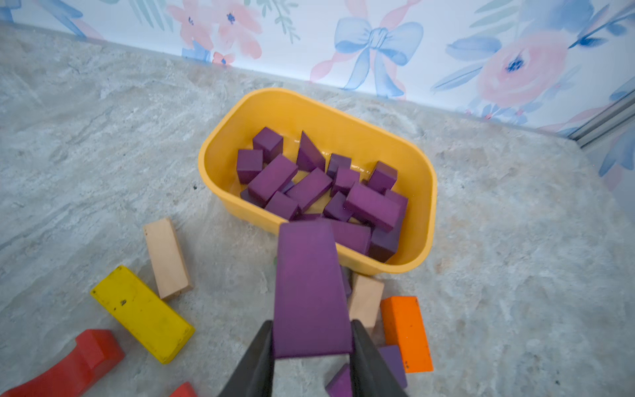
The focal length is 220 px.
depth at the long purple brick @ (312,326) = 0.09 m
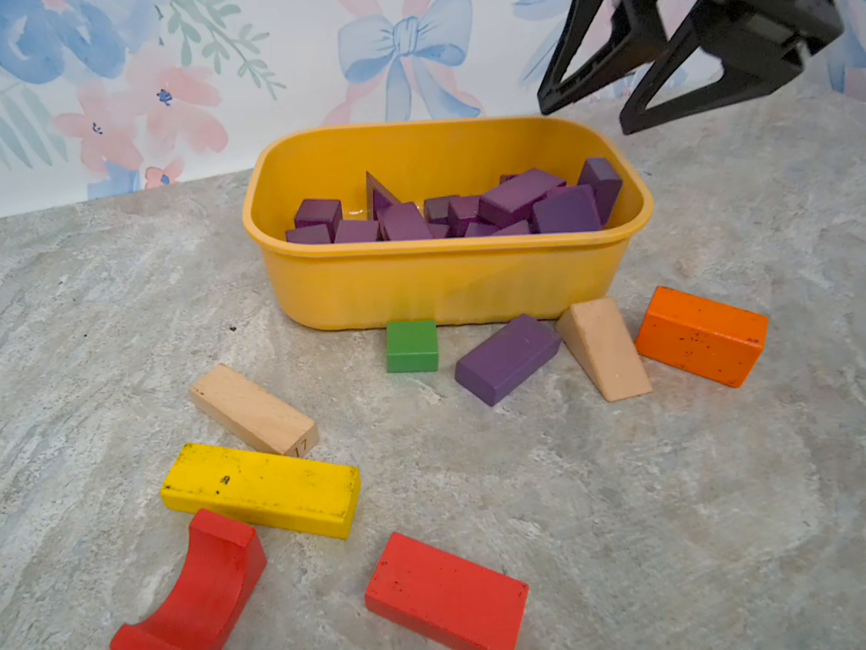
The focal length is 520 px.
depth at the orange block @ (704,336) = 0.28 m
